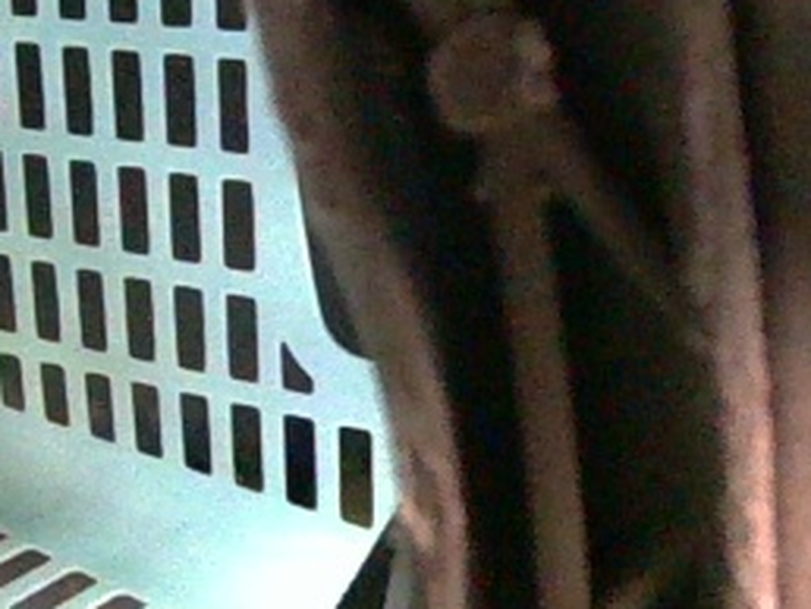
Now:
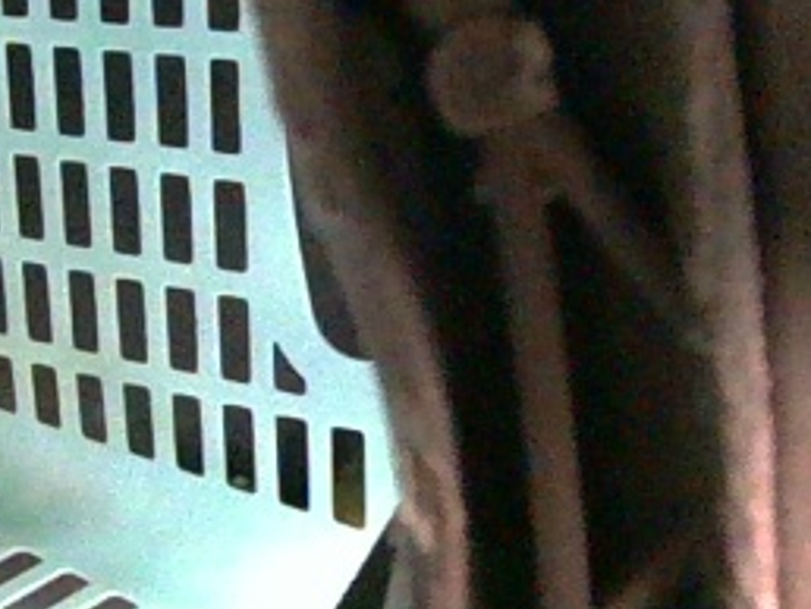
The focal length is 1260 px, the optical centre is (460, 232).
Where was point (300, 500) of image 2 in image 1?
[308, 499]
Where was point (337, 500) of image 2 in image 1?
[345, 500]
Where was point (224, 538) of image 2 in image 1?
[232, 537]
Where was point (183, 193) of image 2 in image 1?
[192, 192]
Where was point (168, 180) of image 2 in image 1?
[176, 179]
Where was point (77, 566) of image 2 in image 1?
[84, 564]
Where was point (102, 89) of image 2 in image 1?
[110, 88]
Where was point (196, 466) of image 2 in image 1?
[204, 464]
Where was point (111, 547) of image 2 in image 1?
[119, 546]
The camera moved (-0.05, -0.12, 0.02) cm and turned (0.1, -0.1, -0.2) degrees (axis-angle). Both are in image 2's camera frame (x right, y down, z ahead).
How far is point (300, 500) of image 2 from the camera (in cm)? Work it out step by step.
Match in image 1: (308, 499)
Lens distortion: small
Without the rotation = (308, 499) rotated by (-0.1, 0.1, 0.2) degrees = (309, 501)
Parallax in x = 309 - 300 = 9 px, too small to triangulate
Depth by eye: about 28.7 cm
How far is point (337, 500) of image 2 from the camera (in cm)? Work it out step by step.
Match in image 1: (345, 500)
Lens distortion: small
Without the rotation = (345, 500) rotated by (-0.1, 0.1, 0.2) degrees = (346, 502)
Parallax in x = 346 - 337 = 9 px, too small to triangulate
Depth by eye: about 28.1 cm
